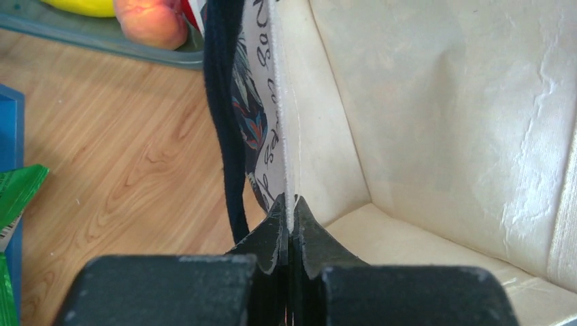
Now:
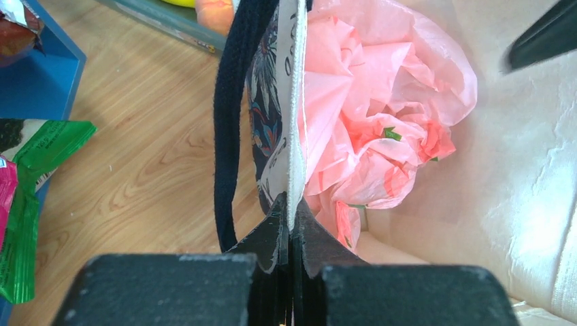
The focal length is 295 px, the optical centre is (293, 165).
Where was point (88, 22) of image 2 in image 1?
[16, 57]
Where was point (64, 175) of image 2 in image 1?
[35, 218]
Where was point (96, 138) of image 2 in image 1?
[56, 176]
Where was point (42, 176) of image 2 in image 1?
[5, 229]
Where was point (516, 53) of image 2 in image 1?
moved
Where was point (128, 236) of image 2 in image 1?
hidden
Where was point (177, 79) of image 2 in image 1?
[123, 96]
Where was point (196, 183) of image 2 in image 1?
[165, 198]
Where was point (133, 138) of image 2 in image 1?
[92, 167]
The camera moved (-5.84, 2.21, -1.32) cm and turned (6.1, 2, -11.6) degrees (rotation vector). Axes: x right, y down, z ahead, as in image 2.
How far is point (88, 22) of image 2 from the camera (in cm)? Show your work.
In image 1: (16, 57)
Lens distortion: small
Corrected for the turn = (16, 57) rotated by (-6.1, -2, 11.6) degrees = (33, 35)
Shift in x = 33 - 88 = -55 px
Pixels from centre = 33 - 293 = -260 px
Depth = (focal length * move right - pixels from centre * move ahead) / shift = (295 * (-5.84) - (-260) * (-1.32)) / (-55) = (-1722.8 - 343.2) / (-55) = -2066 / (-55) = 37.6 cm
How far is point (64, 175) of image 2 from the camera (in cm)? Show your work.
In image 1: (35, 218)
Lens distortion: small
Corrected for the turn = (35, 218) rotated by (-6.1, -2, 11.6) degrees = (3, 196)
Shift in x = 3 - 64 = -61 px
Pixels from centre = 3 - 293 = -290 px
Depth = (focal length * move right - pixels from centre * move ahead) / shift = (295 * (-5.84) - (-290) * (-1.32)) / (-61) = (-1722.8 - 382.8) / (-61) = -2105.6 / (-61) = 34.5 cm
